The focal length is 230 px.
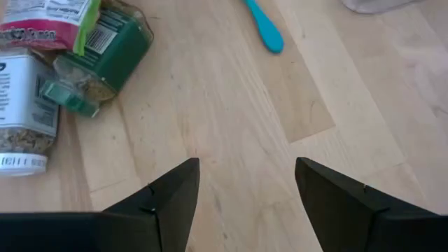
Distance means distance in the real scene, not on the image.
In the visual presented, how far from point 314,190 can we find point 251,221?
119 millimetres

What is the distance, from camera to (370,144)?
20.5cm

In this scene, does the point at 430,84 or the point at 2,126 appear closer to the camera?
the point at 2,126

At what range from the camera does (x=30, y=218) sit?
35 mm

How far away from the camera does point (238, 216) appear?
193 millimetres

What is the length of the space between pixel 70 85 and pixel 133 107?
0.055m

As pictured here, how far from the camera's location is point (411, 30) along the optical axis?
0.234 metres

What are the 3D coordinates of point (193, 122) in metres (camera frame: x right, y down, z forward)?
(-0.031, -0.004, 0.215)

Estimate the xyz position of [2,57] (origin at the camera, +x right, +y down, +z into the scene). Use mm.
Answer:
(-188, -59, 190)

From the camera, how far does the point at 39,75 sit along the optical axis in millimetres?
198

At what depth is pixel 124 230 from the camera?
0.043m

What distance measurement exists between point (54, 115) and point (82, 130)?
0.027m

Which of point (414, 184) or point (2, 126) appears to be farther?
point (414, 184)

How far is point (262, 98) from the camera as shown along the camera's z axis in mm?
219

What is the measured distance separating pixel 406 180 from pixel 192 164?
0.663ft

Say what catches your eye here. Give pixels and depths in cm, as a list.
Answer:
- teal spoon (264,26): 23.0 cm
- bagel jar (22,111): 18.0 cm

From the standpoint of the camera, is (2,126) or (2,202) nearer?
(2,126)

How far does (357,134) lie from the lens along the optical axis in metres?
0.208
